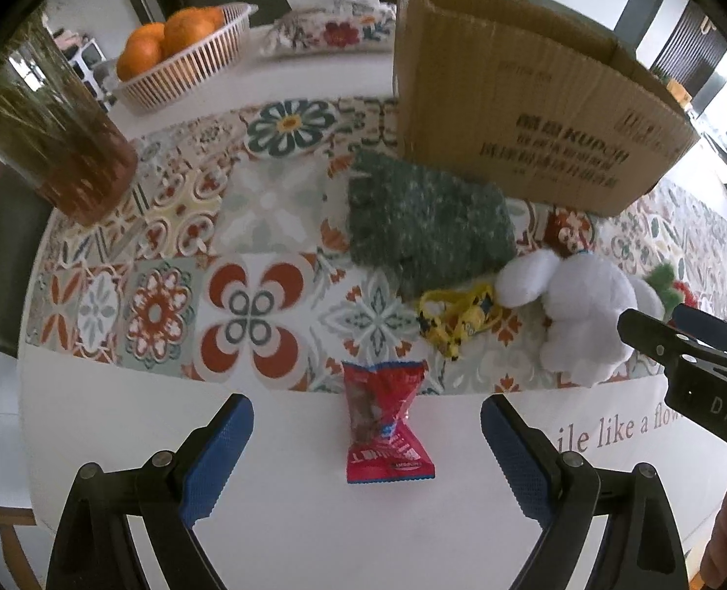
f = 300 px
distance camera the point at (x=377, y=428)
0.156 m
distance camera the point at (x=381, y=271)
0.212 m
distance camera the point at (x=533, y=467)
0.065 m
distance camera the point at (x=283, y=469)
0.174 m
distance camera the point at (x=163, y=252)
0.224 m
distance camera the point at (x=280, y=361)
0.196 m
